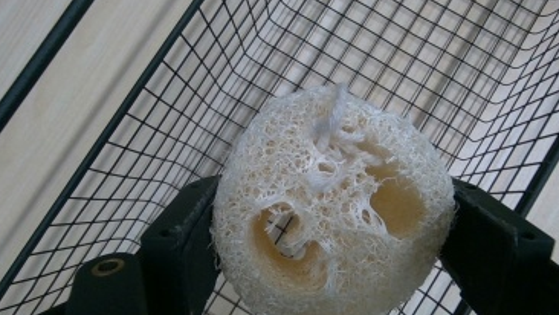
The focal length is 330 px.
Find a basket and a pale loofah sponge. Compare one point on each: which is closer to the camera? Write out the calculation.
Basket: at (486, 66), depth: about 20.3 cm
Pale loofah sponge: at (333, 204), depth: about 6.9 cm
Depths: 6.9 < 20.3
Closer to the camera: pale loofah sponge
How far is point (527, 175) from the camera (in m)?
0.20
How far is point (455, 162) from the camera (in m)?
0.20
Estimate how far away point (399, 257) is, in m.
0.07
